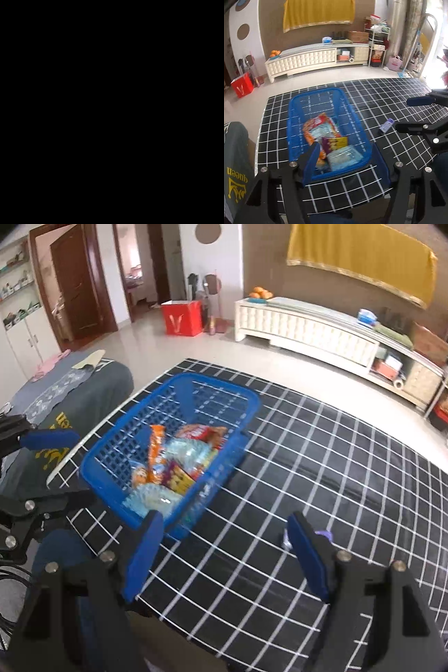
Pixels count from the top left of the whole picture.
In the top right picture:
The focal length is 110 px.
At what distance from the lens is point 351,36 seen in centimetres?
137.1

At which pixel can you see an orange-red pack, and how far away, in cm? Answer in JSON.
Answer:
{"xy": [316, 124], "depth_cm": 34.0}

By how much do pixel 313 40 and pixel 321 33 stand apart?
0.183 meters

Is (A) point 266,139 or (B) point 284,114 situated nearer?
(A) point 266,139

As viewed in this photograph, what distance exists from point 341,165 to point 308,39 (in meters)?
1.915

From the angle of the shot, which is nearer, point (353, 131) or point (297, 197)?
point (297, 197)

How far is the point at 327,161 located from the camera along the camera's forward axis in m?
0.280

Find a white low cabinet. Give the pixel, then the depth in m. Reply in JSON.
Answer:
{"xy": [313, 58], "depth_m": 1.452}

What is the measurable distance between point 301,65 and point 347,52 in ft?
2.509

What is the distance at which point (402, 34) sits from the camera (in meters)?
1.285

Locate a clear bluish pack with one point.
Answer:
[344,158]

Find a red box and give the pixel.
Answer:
[242, 87]

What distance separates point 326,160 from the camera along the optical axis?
278mm

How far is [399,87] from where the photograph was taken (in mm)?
571

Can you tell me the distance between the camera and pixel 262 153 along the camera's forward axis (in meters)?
0.315

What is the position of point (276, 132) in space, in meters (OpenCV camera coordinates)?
(-0.244, 0.082, 0.379)

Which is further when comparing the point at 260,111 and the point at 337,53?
the point at 337,53

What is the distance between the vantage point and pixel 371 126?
0.387 m

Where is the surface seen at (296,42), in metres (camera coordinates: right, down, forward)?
(-0.717, -1.197, 1.436)

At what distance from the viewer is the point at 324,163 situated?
26.7 centimetres

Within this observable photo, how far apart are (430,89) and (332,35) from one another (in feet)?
5.562
